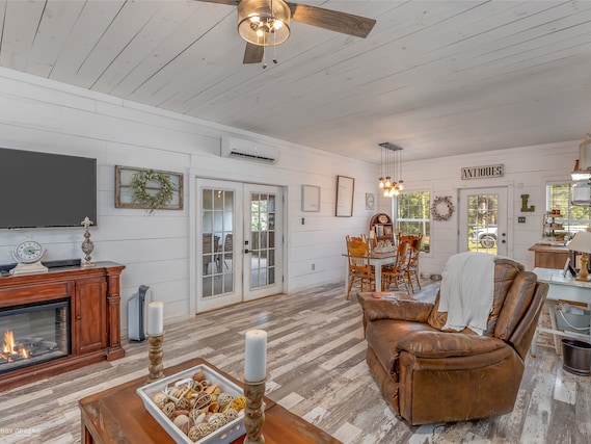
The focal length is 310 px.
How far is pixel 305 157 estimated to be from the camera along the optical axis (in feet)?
18.3

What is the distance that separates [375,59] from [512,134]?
338 cm

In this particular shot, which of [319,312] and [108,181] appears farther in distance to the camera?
[319,312]

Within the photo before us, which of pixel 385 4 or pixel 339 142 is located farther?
pixel 339 142

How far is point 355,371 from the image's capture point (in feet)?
8.80

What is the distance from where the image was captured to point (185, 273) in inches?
157

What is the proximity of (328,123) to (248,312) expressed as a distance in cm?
279

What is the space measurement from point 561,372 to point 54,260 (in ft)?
15.1

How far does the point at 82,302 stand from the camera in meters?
2.78

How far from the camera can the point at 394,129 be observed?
175 inches

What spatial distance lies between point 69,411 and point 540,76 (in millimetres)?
4617

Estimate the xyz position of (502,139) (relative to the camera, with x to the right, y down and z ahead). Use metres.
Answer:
(3.30, -1.31, 4.95)

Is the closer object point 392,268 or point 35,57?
point 35,57

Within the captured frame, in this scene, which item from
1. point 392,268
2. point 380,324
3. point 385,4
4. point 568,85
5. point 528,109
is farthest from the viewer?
point 392,268

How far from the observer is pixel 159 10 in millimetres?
1959

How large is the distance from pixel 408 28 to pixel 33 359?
150 inches

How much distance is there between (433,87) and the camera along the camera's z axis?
305cm

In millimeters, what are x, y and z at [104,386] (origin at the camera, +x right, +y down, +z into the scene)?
(-1493, 1282, 2454)

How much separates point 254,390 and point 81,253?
285 centimetres

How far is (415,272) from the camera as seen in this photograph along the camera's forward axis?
547 centimetres

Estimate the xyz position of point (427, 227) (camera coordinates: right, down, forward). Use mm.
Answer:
(2825, 110, 6664)

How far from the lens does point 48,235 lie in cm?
292

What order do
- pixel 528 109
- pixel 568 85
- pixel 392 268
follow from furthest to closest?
pixel 392 268 → pixel 528 109 → pixel 568 85
